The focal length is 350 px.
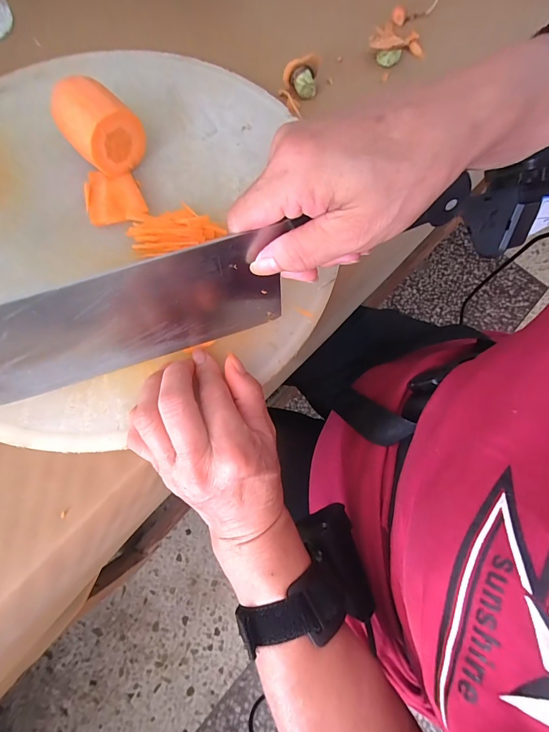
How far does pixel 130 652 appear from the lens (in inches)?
31.46

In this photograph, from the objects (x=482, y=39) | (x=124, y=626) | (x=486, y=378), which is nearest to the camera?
(x=486, y=378)

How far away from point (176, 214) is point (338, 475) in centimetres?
25.3

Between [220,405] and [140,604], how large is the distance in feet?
2.869

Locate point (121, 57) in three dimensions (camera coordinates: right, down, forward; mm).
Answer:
(-139, -281, 318)

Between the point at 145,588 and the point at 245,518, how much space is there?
81.5 cm

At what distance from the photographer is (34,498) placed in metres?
0.214

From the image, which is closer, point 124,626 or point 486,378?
point 486,378

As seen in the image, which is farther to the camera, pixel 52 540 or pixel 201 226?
pixel 201 226

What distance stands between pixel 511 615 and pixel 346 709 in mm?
123

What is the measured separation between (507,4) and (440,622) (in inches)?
24.59

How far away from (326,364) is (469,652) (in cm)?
37.9

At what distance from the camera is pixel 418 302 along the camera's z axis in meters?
1.089

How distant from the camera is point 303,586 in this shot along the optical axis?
21.4 centimetres

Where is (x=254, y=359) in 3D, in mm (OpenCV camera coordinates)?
(-14, -5, 240)

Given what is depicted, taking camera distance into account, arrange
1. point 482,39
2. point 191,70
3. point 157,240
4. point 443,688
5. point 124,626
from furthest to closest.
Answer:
point 124,626, point 482,39, point 191,70, point 157,240, point 443,688

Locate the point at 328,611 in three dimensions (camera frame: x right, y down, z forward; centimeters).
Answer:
(3.3, 14.7, 21.0)

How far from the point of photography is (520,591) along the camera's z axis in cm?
12.7

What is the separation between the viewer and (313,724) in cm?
18.7

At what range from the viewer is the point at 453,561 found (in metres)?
0.147

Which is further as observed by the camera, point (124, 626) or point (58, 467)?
point (124, 626)

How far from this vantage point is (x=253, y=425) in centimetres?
21.9

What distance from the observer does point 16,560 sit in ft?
0.677
